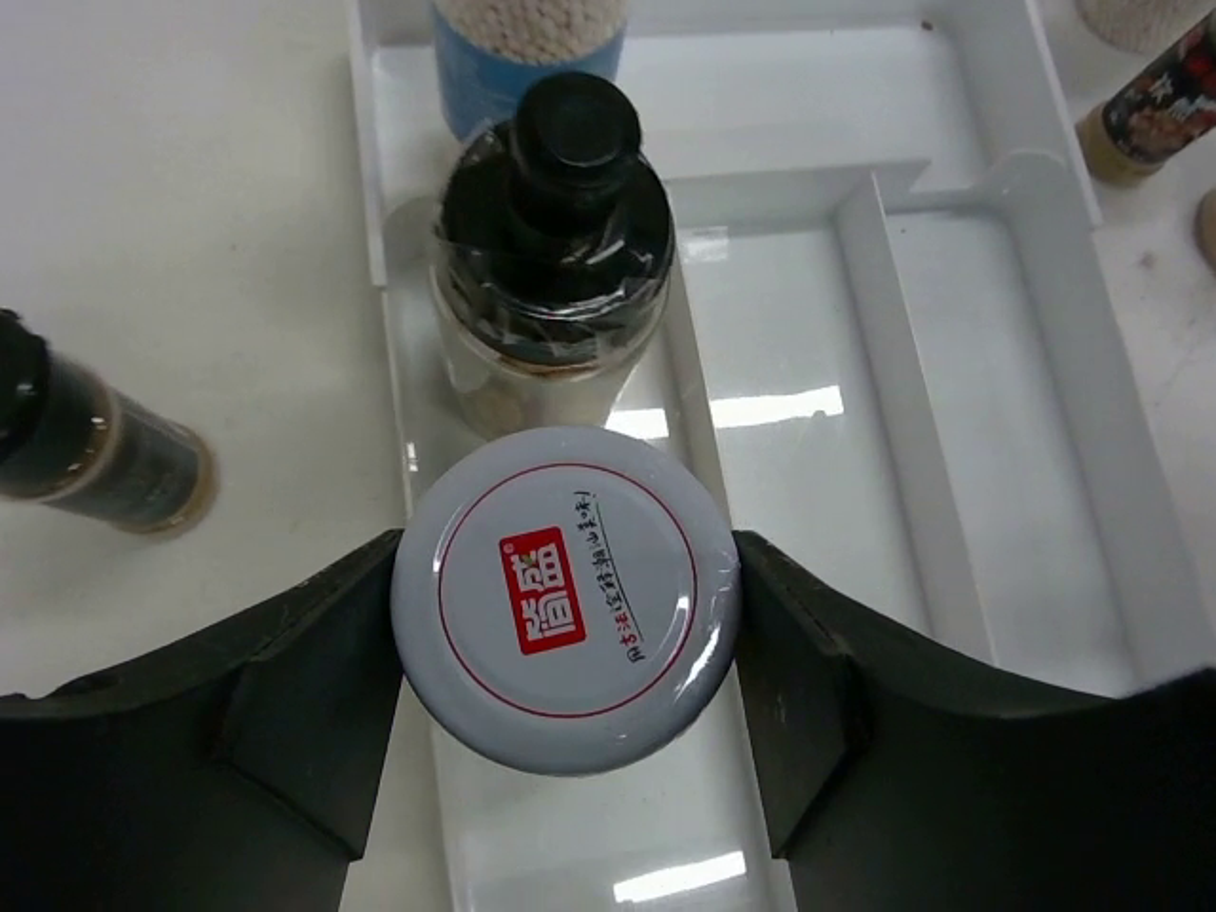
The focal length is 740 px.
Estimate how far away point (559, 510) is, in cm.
13.2
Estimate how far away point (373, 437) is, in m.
0.27
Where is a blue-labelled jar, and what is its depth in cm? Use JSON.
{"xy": [529, 48], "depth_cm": 19.8}
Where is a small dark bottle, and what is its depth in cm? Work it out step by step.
Position in the image: (94, 447)
Endpoints: (43, 502), (116, 391)
Size in the image = √((116 − 43)² + (502 − 391)²) = 133 px
Real size ≈ 3.3 cm
Distance = focal length × real size / size in the image = 740 × 3.3 / 133 = 18.4 cm
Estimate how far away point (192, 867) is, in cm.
7.1
